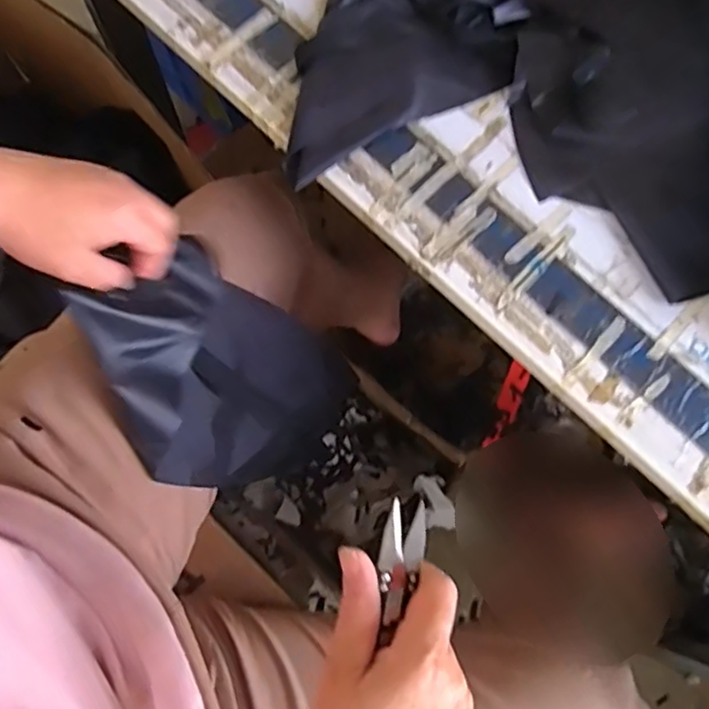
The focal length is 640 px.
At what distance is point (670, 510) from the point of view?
903 mm

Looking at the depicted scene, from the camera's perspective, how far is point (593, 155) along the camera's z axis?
0.483m

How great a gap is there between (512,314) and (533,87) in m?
0.184

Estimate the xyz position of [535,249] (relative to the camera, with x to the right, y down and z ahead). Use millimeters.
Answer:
(133, -77, 470)

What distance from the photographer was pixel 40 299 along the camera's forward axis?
24.15 inches

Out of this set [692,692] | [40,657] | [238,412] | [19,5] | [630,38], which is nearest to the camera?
[40,657]

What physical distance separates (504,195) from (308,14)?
0.722ft

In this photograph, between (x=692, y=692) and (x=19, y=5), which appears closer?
(x=19, y=5)

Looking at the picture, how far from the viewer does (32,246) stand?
371mm

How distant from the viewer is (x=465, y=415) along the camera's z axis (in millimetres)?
1012

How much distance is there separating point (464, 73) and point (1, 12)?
0.619 metres

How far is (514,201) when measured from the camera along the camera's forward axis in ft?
1.583

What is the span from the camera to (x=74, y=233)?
0.379 meters

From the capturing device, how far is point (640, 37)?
48.5cm

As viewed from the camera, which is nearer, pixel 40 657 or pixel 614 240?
pixel 40 657

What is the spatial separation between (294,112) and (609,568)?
78.9cm

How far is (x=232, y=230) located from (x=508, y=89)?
254 millimetres

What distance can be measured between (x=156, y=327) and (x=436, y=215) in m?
0.235

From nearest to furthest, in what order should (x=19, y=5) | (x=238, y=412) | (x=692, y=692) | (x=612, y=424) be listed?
(x=612, y=424) < (x=238, y=412) < (x=19, y=5) < (x=692, y=692)

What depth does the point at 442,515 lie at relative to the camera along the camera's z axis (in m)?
0.887

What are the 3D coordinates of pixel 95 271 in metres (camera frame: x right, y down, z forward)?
(-0.164, -0.053, 0.404)

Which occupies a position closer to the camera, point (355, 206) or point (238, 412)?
point (355, 206)

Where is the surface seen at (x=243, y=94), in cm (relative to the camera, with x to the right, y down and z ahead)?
(-8.7, -20.4, 50.2)
